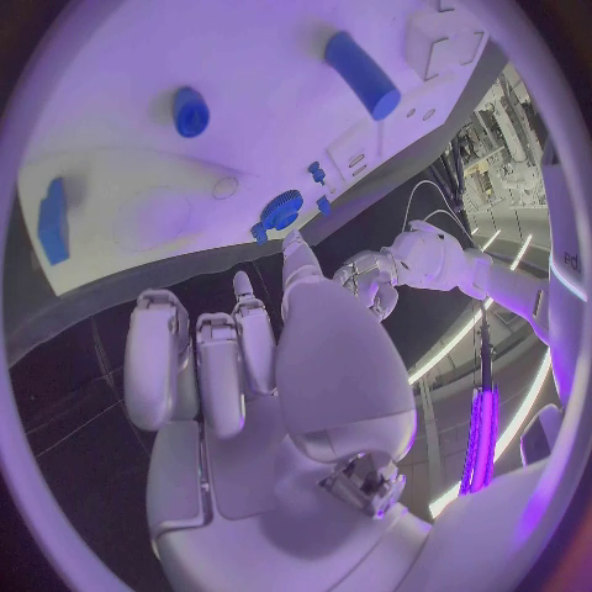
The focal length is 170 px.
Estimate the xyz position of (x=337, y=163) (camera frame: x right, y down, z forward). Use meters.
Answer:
(0.056, -0.126, 0.170)

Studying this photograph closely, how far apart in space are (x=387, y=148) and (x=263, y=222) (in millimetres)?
207

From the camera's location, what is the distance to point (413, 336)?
1110mm

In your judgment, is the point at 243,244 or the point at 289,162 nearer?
the point at 289,162

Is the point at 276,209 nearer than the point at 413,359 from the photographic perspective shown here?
Yes

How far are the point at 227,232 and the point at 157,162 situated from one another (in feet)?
0.432

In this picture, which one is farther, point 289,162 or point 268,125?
point 289,162

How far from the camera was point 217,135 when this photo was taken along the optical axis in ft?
0.224

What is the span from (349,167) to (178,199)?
20.4 centimetres

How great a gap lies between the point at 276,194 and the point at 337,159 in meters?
0.077

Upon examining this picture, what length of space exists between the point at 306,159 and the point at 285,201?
50 mm

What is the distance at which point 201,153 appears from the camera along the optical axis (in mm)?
70

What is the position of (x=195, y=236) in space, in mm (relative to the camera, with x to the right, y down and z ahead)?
(-100, -50, 155)

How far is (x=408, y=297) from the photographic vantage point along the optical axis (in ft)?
3.517

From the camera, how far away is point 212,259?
250 mm

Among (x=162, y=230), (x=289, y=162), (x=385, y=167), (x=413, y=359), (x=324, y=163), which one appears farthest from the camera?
(x=413, y=359)

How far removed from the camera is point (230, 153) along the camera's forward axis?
0.083 meters

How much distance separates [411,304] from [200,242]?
1.372 m

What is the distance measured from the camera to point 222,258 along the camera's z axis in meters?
0.271

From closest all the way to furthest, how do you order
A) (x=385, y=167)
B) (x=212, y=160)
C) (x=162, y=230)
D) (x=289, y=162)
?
(x=212, y=160) → (x=162, y=230) → (x=289, y=162) → (x=385, y=167)

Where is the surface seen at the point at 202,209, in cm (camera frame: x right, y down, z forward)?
(-7.6, -6.1, 12.7)

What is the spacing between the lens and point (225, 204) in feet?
0.466

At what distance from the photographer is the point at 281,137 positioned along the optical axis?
10.3 centimetres
